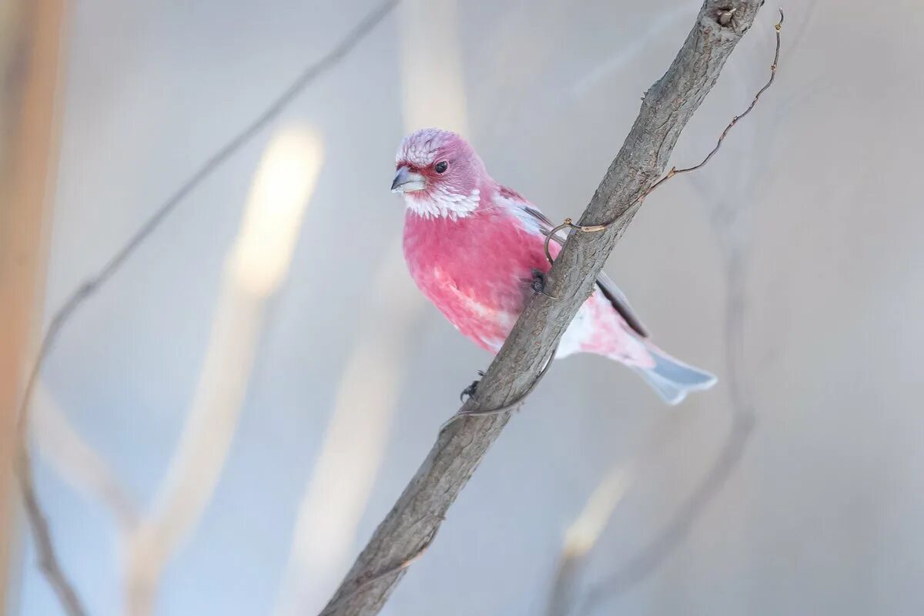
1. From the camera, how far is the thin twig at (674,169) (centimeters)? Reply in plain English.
Judging by eye, the thin twig at (674,169) is 34.9 centimeters from the camera.
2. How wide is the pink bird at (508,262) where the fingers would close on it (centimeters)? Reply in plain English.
For the pink bird at (508,262), the width is 5.6 centimeters.
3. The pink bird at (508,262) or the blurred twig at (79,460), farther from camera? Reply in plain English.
Checking the pink bird at (508,262) against the blurred twig at (79,460), the farther from the camera turns out to be the blurred twig.
